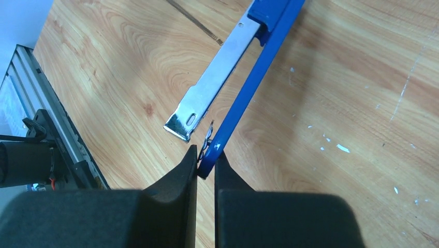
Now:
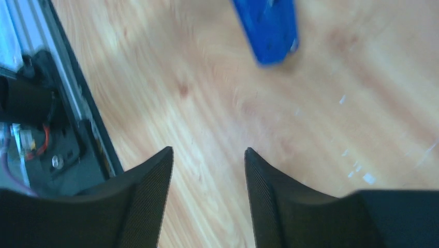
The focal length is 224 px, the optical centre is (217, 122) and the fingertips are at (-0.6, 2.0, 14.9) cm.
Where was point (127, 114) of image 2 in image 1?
[110, 147]
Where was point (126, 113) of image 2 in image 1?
[109, 146]
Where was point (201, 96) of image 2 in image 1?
[163, 110]
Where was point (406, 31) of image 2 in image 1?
out of view
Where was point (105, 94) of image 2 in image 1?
[90, 134]
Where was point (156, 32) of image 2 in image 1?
[117, 64]
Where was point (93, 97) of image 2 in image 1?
[83, 140]
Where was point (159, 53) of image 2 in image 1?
[123, 82]
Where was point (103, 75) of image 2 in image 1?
[86, 117]
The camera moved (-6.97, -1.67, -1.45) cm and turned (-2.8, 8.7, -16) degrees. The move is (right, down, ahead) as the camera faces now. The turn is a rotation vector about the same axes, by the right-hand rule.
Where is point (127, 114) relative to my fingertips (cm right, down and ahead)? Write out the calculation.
In image 1: (110, 147)
Lens distortion: small
Corrected for the turn = (110, 147) rotated by (2.8, -8.7, 16) degrees = (64, 100)
Disparity in x = 64 - 127 = -63 px
Pixels from centre = 64 - 217 = -153 px
Depth = (focal length · move right - pixels from centre · move ahead) / disparity = (224 · (-6.97) - (-153) · (-1.45)) / (-63) = (-1561.28 - 221.85) / (-63) = -1783.13 / (-63) = 28.3 cm
Right of the camera ≈ -11.5 cm
Down from the camera ≈ -1.1 cm
Offset = (right, down, depth) - fingertips = (-11.5, -1.1, 28.3) - (-0.6, 2.0, 14.9) = (-10.9, -3.1, 13.4) cm
Between the fingers? no
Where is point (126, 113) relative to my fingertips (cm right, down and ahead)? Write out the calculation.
In image 1: (109, 146)
Lens distortion: small
Corrected for the turn = (109, 146) rotated by (2.8, -8.7, 16) degrees = (63, 98)
Disparity in x = 63 - 126 = -63 px
Pixels from centre = 63 - 217 = -154 px
Depth = (focal length · move right - pixels from centre · move ahead) / disparity = (224 · (-6.97) - (-154) · (-1.45)) / (-63) = (-1561.28 - 223.3) / (-63) = -1784.58 / (-63) = 28.3 cm
Right of the camera = (x - centre x) · depth / focal length = (126 - 217) · 28.3 / 224 = -11.5 cm
Down from the camera = (y - centre y) · depth / focal length = (113 - 122) · 28.3 / 224 = -1.1 cm
Offset = (right, down, depth) - fingertips = (-11.5, -1.1, 28.3) - (-0.6, 2.0, 14.9) = (-10.9, -3.1, 13.4) cm
Between the fingers? no
